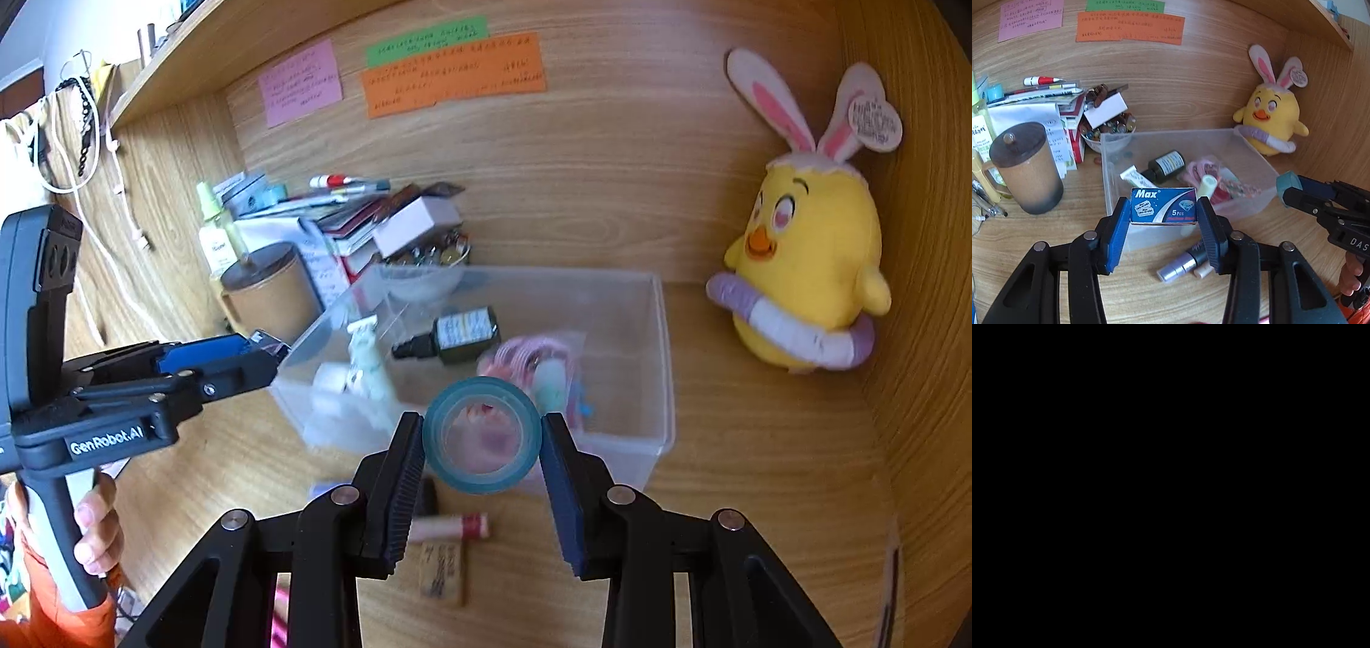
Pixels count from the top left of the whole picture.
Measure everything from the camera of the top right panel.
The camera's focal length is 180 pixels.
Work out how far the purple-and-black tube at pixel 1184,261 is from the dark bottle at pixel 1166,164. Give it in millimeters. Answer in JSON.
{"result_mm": 147}
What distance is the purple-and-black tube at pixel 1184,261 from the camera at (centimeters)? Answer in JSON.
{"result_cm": 18.5}
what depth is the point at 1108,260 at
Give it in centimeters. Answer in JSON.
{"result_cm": 6.5}
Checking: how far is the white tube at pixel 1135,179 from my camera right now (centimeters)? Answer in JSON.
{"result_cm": 21.2}
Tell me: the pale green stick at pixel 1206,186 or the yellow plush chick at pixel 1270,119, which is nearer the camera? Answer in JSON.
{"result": "pale green stick"}
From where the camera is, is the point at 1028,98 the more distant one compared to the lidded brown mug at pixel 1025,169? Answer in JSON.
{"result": true}
